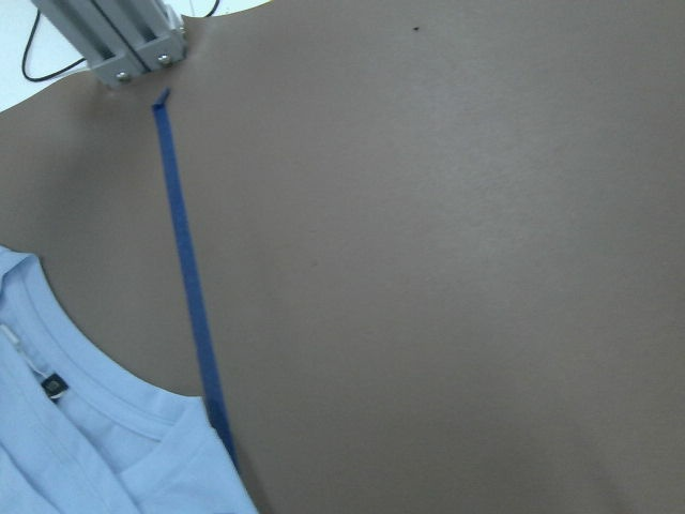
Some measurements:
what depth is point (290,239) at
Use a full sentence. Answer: Point (290,239) has a depth from the camera of 294 mm.
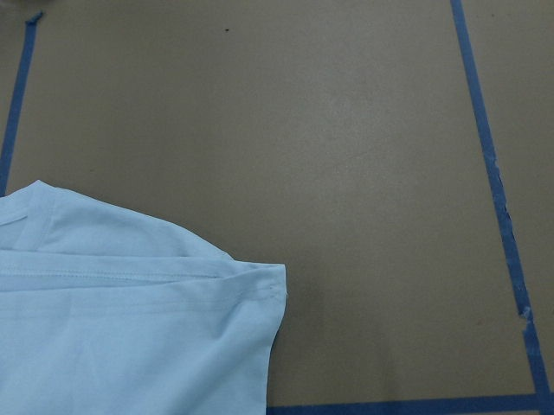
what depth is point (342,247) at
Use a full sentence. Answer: Point (342,247) has a depth from the camera of 304 mm.
